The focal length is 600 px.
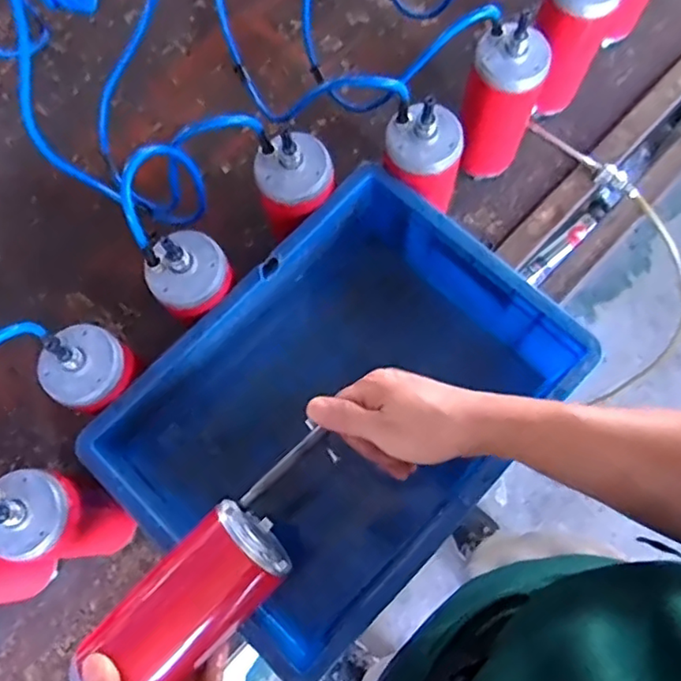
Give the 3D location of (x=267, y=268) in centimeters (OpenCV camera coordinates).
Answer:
(-7.0, -6.9, 58.1)

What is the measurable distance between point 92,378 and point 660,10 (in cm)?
86.8

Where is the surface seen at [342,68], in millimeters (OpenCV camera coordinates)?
(2, -366, 827)

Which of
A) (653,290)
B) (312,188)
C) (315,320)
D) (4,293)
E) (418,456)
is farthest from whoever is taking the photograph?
(653,290)

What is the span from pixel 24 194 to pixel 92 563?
0.47 meters

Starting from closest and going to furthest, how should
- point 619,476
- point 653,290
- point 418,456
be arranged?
point 619,476 → point 418,456 → point 653,290

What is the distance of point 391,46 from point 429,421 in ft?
1.95

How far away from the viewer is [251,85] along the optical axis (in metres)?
0.70

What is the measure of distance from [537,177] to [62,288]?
61.3cm

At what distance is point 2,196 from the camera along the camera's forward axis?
78.1cm

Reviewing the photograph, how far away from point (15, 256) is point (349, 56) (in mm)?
509

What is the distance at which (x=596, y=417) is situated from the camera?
42.3 cm

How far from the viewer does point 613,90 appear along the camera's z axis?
0.85 m

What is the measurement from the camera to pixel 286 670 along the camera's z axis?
47.5cm

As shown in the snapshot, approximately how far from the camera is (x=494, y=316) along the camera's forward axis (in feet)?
2.09

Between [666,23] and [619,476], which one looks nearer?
[619,476]

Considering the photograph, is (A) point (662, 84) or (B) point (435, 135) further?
(A) point (662, 84)

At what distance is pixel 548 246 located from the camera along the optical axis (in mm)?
1526

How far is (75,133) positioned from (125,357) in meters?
0.42

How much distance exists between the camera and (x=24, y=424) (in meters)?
0.70

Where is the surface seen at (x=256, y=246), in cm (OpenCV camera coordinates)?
(-10.7, -11.9, 77.0)

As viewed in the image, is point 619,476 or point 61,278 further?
point 61,278

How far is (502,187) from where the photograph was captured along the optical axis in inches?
30.27
